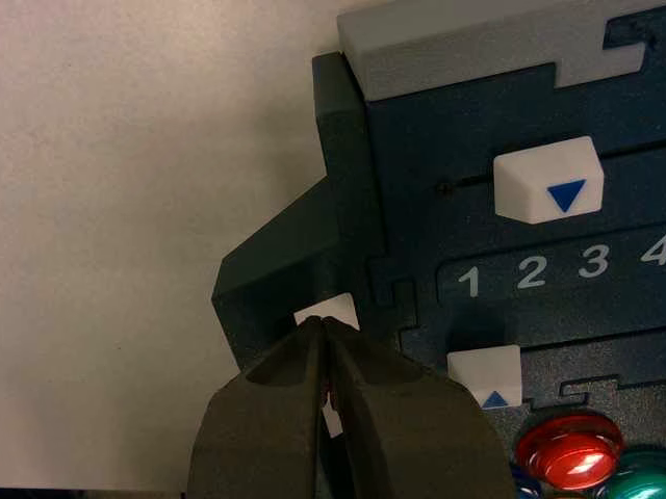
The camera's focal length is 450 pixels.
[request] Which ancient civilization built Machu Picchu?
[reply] The Inca
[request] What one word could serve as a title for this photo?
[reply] Gripping
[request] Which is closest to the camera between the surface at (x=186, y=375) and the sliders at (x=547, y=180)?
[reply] The sliders at (x=547, y=180).
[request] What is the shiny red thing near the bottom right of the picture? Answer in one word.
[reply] Button
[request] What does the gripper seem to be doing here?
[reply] Manipulating part of a task board
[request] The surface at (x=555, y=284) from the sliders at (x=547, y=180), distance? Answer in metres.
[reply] 0.037 meters.
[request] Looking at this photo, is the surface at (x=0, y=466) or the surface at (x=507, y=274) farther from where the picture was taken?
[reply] The surface at (x=0, y=466).
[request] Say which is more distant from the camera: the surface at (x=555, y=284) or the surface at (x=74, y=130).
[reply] The surface at (x=74, y=130).
